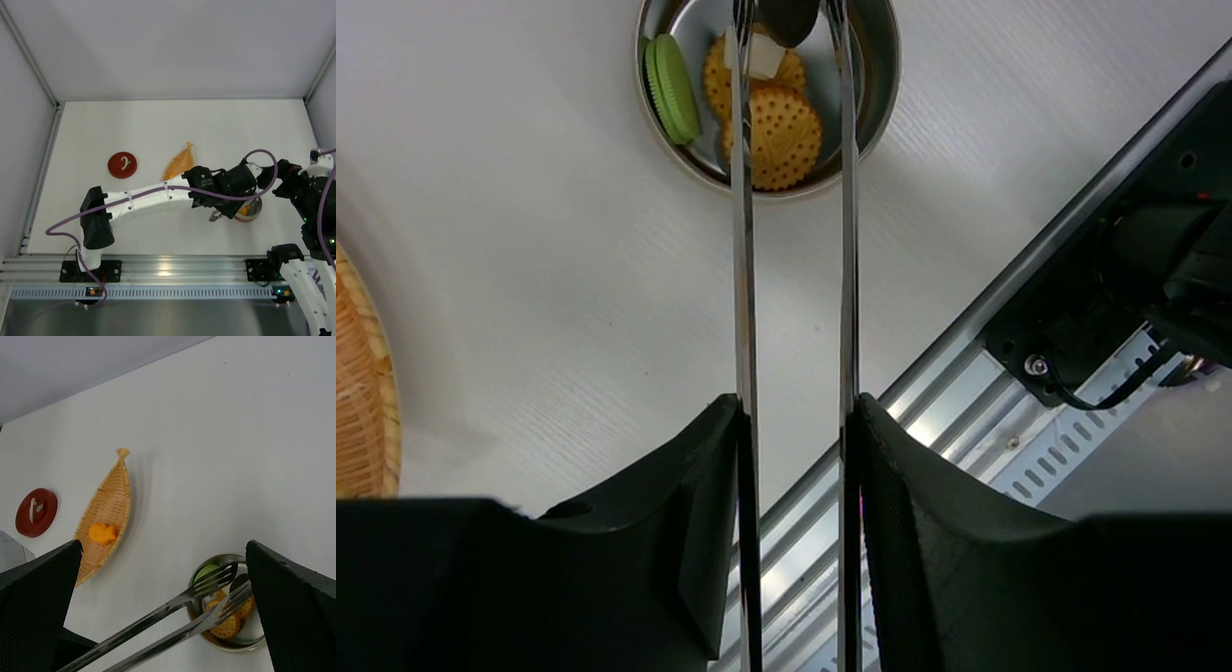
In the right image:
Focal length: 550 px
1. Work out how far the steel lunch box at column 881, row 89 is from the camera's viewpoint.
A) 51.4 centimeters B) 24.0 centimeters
B
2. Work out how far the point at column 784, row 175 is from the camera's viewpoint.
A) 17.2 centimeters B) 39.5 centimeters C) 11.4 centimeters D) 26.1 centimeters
D
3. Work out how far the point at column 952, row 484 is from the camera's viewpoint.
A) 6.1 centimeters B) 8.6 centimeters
B
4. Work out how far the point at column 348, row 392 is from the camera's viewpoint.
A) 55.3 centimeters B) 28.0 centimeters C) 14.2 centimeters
B
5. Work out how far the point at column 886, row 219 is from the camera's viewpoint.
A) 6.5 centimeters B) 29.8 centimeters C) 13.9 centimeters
B
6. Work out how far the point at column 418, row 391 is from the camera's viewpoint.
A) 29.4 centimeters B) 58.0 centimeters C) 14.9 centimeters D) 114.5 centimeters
A
